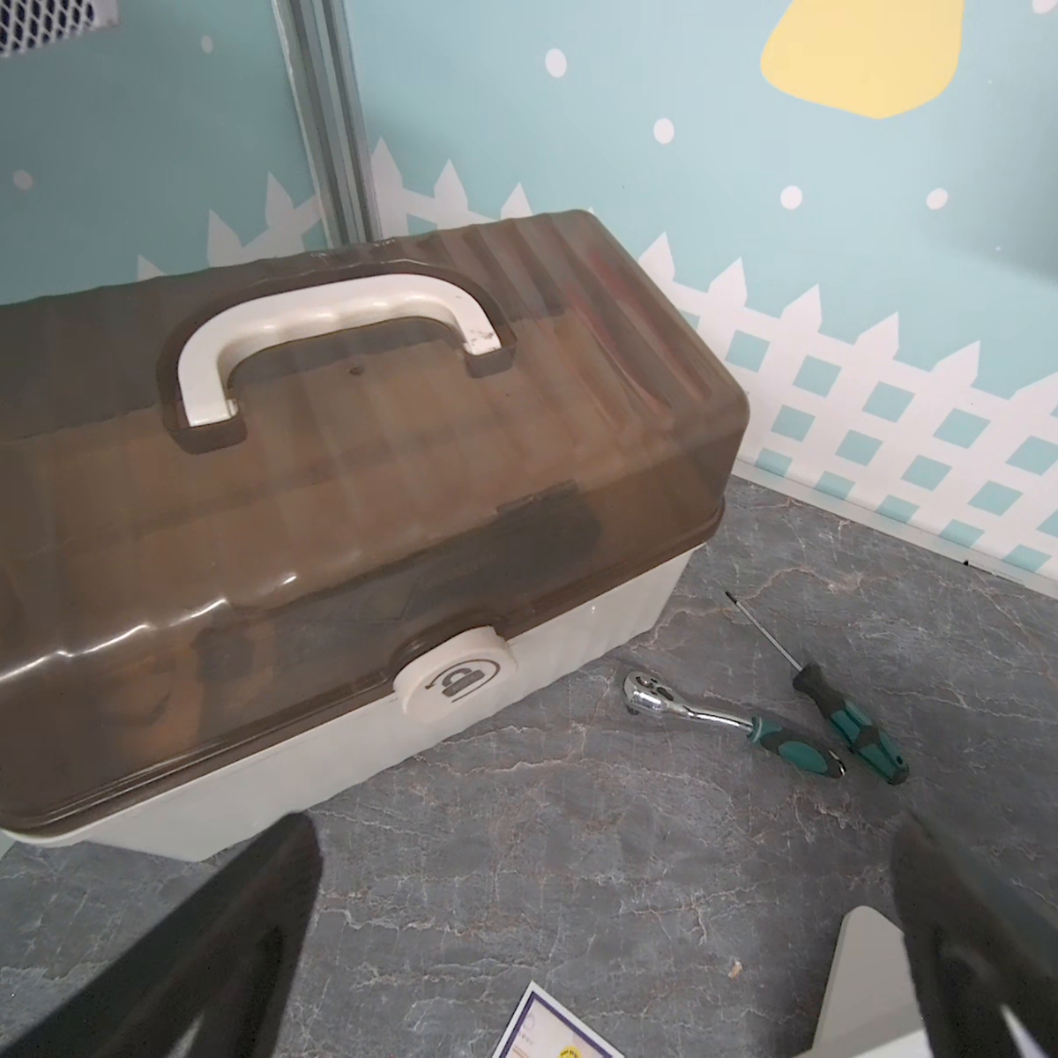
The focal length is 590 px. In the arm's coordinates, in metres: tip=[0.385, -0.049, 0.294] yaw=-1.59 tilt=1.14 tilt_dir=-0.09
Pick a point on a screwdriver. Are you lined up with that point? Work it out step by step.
Screwdriver: pixel (870, 743)
Spot straight below the gripper: (515, 963)
Offset right in the picture ≈ 0.221 m
Offset up in the picture ≈ 0.111 m
Picture right, in the arm's axes = (cos(yaw), sin(yaw)) = (cos(-1.59), sin(-1.59)) = (-0.019, -1.000)
Picture up, in the arm's axes = (-sin(yaw), cos(yaw)) = (1.000, -0.019)
Move = offset right × picture right + offset up × picture up = 0.221 × (-0.019, -1.000) + 0.111 × (1.000, -0.019) = (0.107, -0.223) m
Goal = tip + move = (0.385, -0.049) + (0.107, -0.223) = (0.492, -0.272) m
Length of the move = √(0.107² + (-0.223)²) = 0.247 m
Lined up (within 0.02 m)? 0.247 ≥ 0.02, so no
